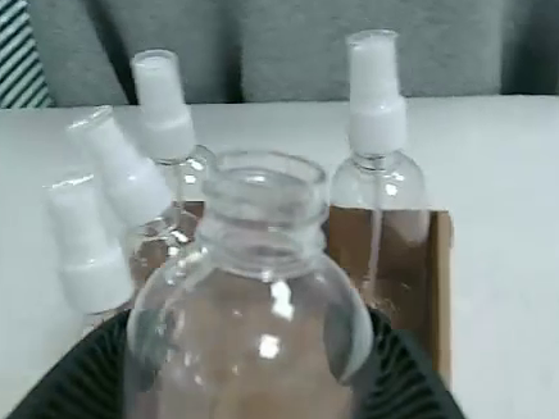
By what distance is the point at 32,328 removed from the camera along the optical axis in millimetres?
363

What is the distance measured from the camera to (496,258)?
344mm

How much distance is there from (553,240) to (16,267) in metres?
0.36

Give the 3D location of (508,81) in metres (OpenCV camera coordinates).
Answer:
(0.167, -0.093, 0.437)

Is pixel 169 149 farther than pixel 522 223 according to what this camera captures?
No

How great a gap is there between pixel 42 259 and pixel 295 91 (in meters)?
0.23

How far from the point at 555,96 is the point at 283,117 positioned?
0.680 ft

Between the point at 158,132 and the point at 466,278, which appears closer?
the point at 158,132

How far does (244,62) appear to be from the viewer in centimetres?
44.1

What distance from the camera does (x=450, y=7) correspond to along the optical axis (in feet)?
1.26

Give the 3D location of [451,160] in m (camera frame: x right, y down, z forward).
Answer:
(0.123, -0.035, 0.422)

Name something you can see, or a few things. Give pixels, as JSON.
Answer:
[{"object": "uncapped bottle", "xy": [248, 364]}]

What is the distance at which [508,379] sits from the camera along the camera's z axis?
0.916ft

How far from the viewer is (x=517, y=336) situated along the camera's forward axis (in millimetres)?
298

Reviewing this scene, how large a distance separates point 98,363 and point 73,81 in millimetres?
445

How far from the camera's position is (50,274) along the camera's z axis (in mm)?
405

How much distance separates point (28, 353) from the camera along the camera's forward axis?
0.35 m
